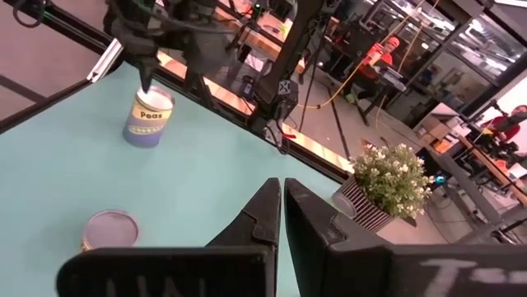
How far do you reckon the can at 152,107 is from the plant pot at 350,199, in metres? Round it. 0.45 meters
